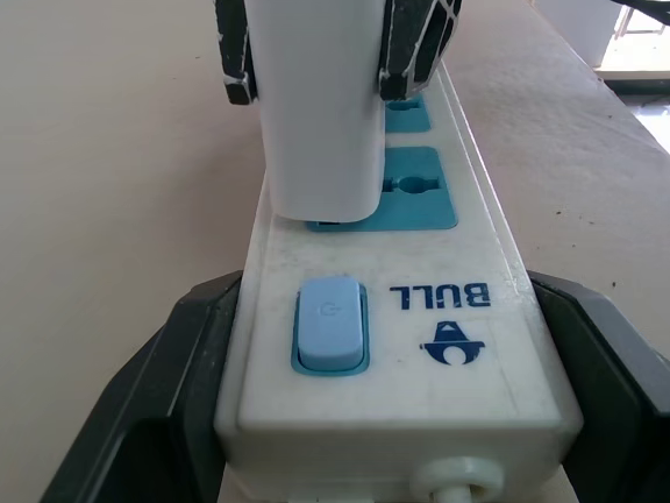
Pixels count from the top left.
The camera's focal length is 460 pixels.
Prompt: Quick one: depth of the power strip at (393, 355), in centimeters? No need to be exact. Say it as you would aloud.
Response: eight centimetres

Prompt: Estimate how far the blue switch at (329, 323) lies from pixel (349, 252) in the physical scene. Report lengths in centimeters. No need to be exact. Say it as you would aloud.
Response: two centimetres

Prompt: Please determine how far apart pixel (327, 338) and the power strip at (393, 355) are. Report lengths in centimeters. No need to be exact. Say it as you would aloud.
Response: one centimetre

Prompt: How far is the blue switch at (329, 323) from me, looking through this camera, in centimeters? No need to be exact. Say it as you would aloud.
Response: eight centimetres

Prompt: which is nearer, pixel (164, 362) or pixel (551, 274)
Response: pixel (164, 362)

